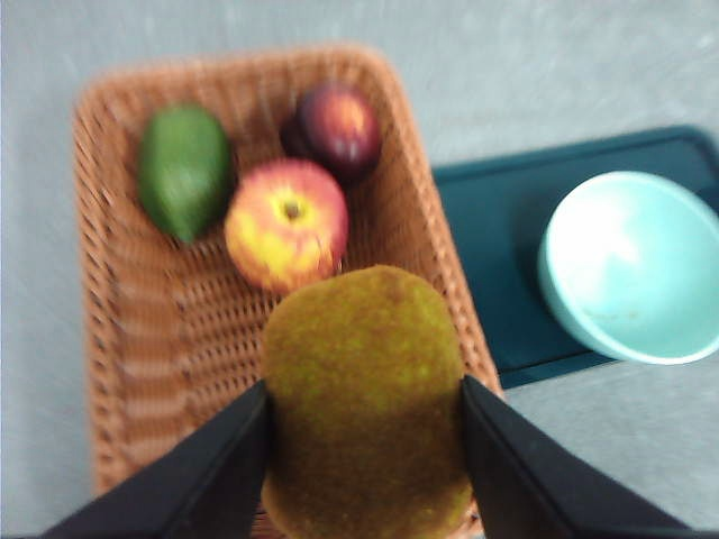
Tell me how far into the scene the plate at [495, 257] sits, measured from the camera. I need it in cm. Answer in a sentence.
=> From the viewpoint of this photo, the plate at [495, 257] is 36.0 cm away.
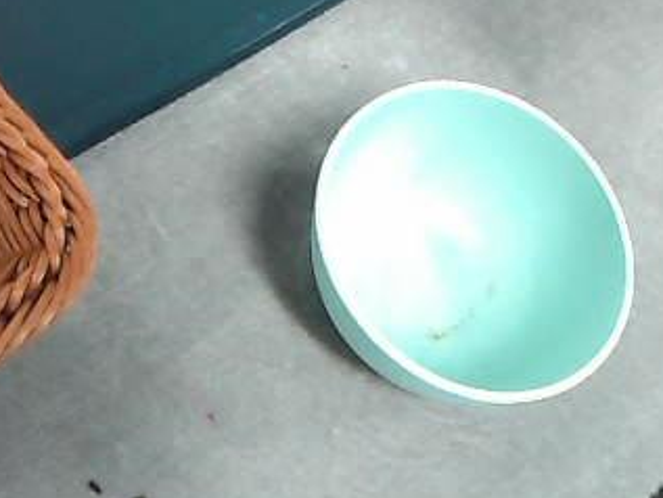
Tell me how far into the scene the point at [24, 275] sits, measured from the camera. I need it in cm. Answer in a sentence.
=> From the viewpoint of this photo, the point at [24, 275] is 26.4 cm away.
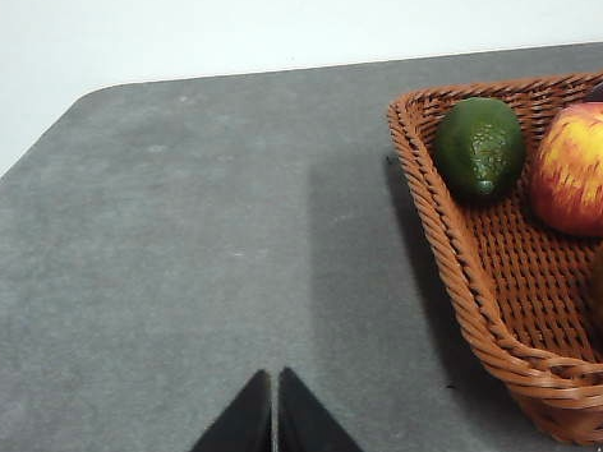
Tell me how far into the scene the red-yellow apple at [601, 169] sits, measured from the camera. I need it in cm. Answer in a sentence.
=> From the viewpoint of this photo, the red-yellow apple at [601, 169] is 30.5 cm away.
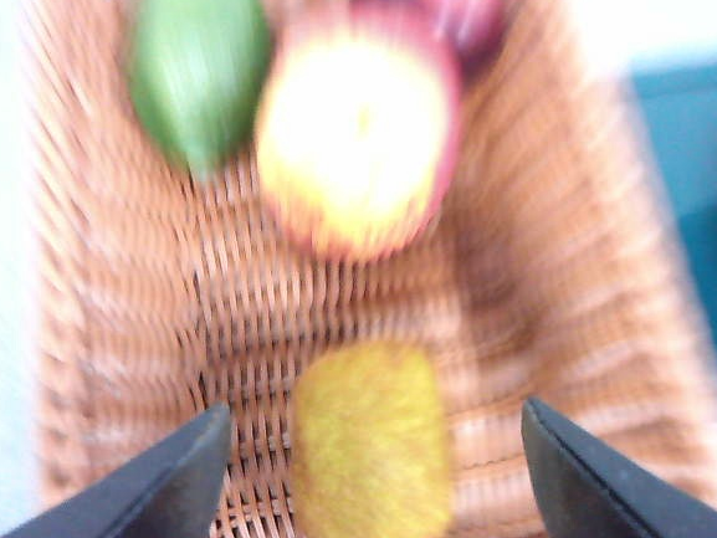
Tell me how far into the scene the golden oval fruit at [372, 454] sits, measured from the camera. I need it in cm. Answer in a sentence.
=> From the viewpoint of this photo, the golden oval fruit at [372, 454] is 17.1 cm away.
